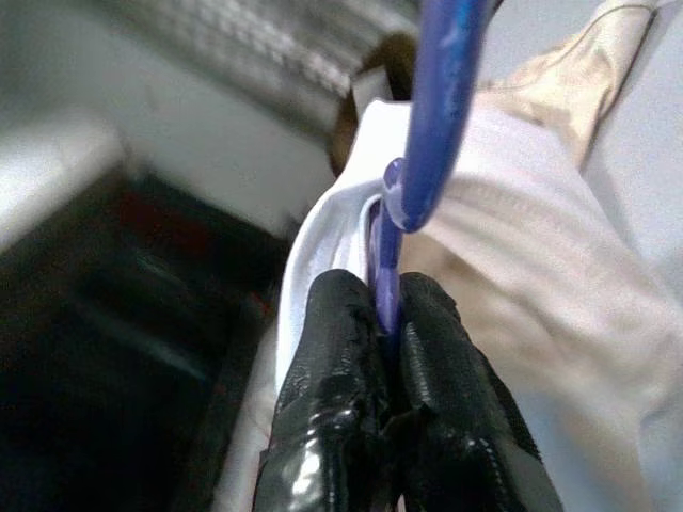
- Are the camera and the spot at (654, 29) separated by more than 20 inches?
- nope
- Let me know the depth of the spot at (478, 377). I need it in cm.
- 6.5 centimetres
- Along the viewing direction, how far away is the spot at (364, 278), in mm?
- 98 millimetres
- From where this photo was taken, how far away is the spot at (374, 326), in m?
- 0.072 metres
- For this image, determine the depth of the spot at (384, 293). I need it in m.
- 0.080 metres
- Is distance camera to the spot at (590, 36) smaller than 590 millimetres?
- yep
